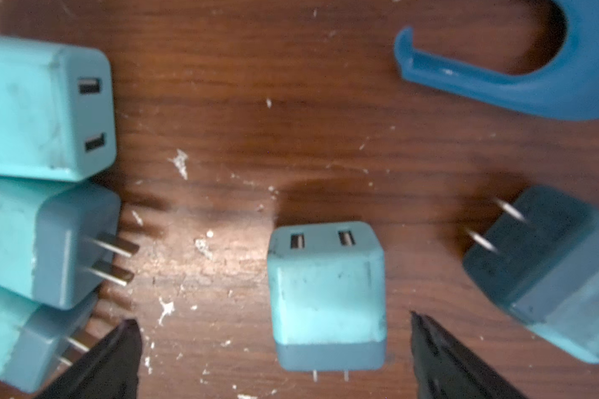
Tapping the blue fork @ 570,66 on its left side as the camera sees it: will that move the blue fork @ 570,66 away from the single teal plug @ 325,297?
yes
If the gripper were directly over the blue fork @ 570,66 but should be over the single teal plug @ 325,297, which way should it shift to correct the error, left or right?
left
